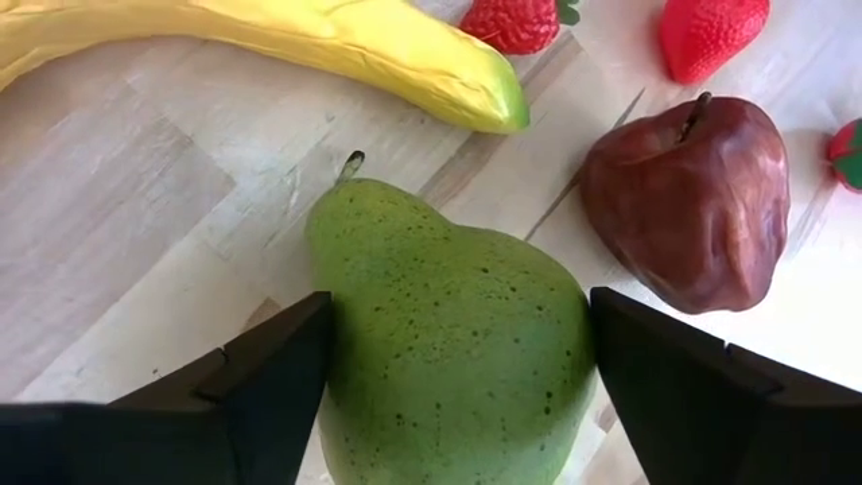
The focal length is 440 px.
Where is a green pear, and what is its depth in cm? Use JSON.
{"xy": [451, 353], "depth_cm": 8.7}
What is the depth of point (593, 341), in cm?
10.2
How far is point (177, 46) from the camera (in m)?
0.130
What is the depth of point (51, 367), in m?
0.119
